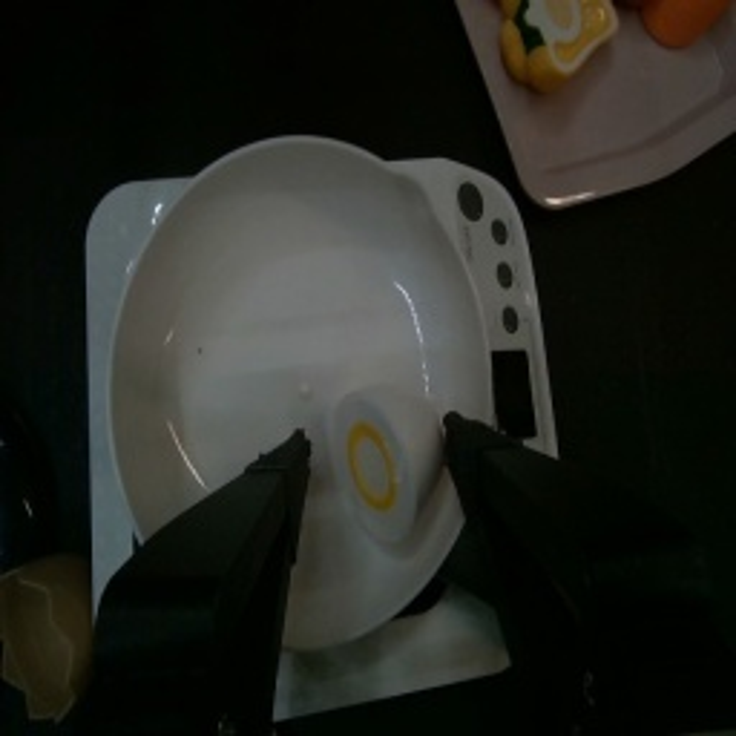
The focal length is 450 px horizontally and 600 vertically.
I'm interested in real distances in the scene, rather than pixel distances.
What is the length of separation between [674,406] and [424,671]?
0.156 meters

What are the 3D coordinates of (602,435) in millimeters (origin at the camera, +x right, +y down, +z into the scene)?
(109, 23, 210)

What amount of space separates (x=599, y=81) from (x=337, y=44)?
14.0 cm

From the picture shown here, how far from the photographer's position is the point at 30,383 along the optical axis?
0.533 feet

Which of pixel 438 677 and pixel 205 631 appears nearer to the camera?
pixel 205 631

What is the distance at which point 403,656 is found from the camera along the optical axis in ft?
0.521

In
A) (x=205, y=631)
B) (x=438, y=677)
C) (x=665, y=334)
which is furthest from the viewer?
(x=665, y=334)

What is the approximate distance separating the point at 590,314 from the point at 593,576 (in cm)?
16.7

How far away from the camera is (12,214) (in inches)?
6.65

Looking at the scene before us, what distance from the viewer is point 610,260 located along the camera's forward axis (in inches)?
8.71

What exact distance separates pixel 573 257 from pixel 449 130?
7.6 centimetres

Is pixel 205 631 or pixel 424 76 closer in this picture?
pixel 205 631

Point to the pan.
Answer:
(274, 346)

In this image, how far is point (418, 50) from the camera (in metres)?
0.214

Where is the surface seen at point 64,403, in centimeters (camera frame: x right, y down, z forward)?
(-11.2, 0.9, 16.4)

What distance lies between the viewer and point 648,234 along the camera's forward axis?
226mm

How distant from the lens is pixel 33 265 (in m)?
0.168

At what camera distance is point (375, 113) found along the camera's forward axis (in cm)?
20.6
